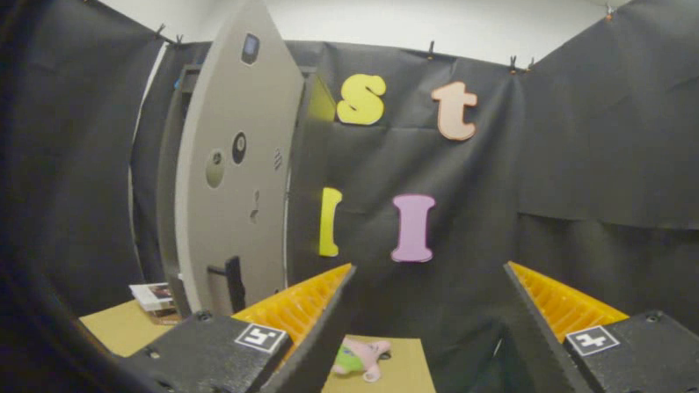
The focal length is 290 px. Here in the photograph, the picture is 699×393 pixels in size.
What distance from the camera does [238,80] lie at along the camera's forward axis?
1.067 feet

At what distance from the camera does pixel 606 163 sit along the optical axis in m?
0.534

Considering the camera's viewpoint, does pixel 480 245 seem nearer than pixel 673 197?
No

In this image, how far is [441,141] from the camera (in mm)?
1088

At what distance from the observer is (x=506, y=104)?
1.067 meters

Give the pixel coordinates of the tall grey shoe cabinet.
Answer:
[166,189]

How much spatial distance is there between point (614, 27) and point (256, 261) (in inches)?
44.38

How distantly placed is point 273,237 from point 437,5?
2008mm

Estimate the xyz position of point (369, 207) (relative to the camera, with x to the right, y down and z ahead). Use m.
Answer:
(0.077, 0.047, 1.116)

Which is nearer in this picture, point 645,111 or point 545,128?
point 645,111

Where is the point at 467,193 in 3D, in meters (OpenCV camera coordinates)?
(0.466, -0.007, 1.082)

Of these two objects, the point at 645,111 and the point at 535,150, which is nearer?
the point at 645,111

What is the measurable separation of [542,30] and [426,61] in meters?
1.269

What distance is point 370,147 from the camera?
1119 mm

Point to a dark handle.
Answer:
[235,281]

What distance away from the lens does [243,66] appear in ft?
1.059

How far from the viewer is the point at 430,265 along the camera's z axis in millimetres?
1102

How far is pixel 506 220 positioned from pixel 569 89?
2.130 ft

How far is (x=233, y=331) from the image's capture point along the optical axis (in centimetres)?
8.9

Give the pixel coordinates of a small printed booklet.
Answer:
(153,296)
